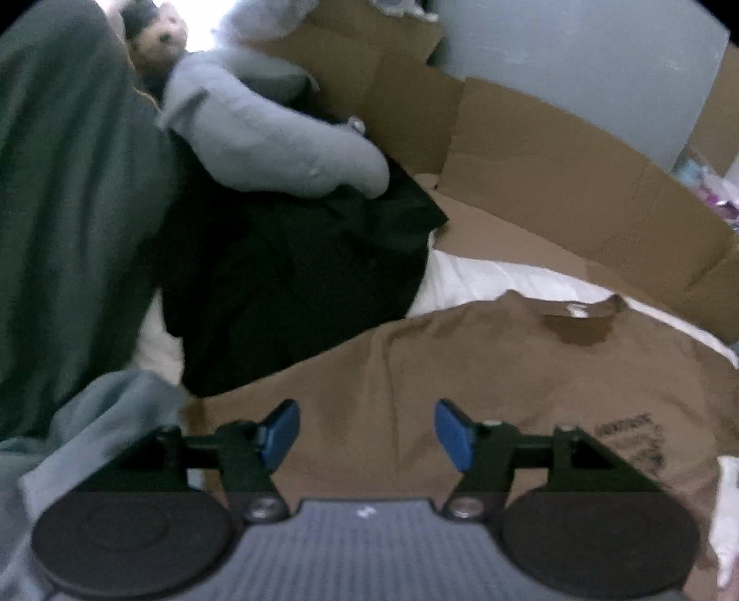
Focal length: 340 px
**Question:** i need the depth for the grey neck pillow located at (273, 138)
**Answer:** 23.9cm

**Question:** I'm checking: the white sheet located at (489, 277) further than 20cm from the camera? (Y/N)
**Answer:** Y

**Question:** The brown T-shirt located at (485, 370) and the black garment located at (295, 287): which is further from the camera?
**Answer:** the brown T-shirt

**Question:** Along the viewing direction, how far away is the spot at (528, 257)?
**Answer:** 43.6cm

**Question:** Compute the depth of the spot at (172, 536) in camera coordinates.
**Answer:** 4.0cm

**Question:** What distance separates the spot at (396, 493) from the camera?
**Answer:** 25.1cm

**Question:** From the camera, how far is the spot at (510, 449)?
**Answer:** 7.8cm

